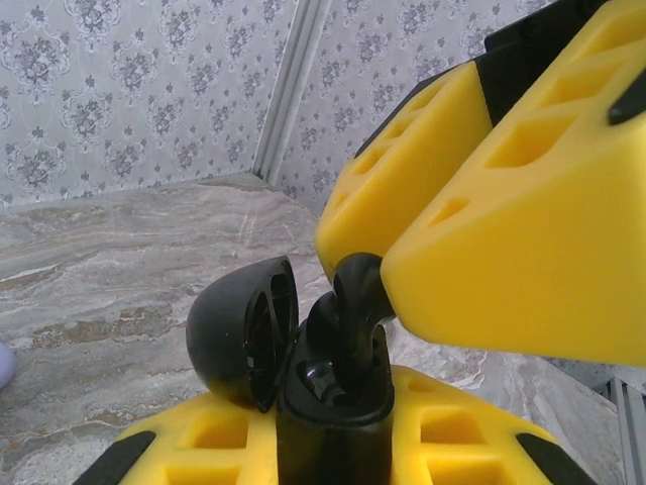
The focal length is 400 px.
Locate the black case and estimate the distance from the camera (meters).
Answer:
(241, 333), 0.060 meters

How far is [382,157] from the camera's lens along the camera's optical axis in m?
0.098

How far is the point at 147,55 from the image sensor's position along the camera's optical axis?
0.532 m

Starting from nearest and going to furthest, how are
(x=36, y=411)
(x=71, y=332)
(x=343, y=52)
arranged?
(x=36, y=411), (x=71, y=332), (x=343, y=52)

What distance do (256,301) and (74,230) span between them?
49.0cm

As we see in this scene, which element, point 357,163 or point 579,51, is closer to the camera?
point 579,51

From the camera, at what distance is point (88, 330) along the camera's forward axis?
358 mm

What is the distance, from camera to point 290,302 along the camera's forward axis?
0.093 meters

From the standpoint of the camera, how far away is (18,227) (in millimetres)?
438

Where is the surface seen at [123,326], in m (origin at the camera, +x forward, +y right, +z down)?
(0.374, -0.194, 0.080)

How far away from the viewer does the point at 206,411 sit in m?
0.066

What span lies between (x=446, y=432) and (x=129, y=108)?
0.608 meters

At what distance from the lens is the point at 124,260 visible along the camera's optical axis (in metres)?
0.453

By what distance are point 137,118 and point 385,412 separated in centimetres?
61.5

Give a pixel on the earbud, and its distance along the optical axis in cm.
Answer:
(353, 303), 7.1 cm

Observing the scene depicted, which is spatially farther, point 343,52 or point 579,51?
point 343,52

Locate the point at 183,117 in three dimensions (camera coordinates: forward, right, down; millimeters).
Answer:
(632, -232, -201)

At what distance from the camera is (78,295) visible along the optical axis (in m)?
0.387

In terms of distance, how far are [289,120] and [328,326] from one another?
778mm
